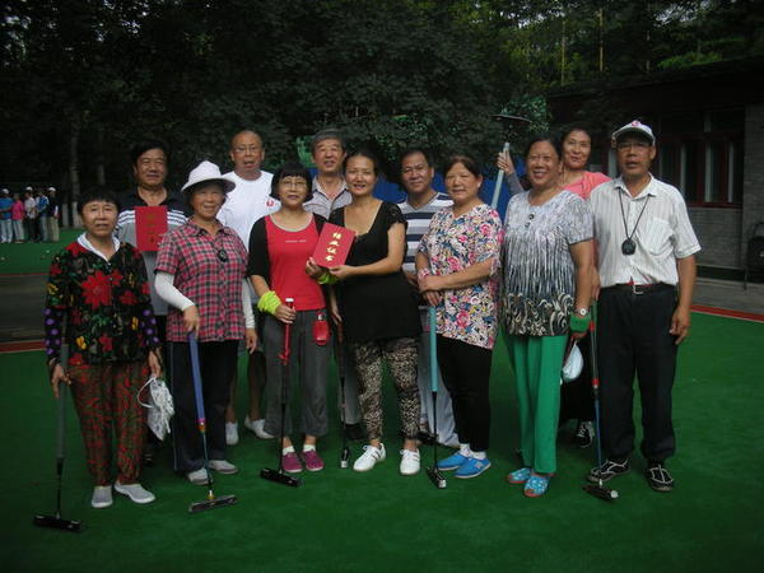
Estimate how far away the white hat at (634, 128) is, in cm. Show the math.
Opposite edges: (611, 136), (655, 137)
True span ≈ 19.4 cm
Span in pixels = √((655 - 611)² + (137 - 136)²) = 44 px
Focal length ≈ 770 px
Depth = focal length · true span / span in pixels = 770 · 19.4 / 44 = 339.5 cm
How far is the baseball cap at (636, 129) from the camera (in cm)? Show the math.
Opposite edges: (611, 136), (655, 137)
True span ≈ 19.8 cm
Span in pixels = √((655 - 611)² + (137 - 136)²) = 44 px
Depth = focal length · true span / span in pixels = 770 · 19.8 / 44 = 346.5 cm
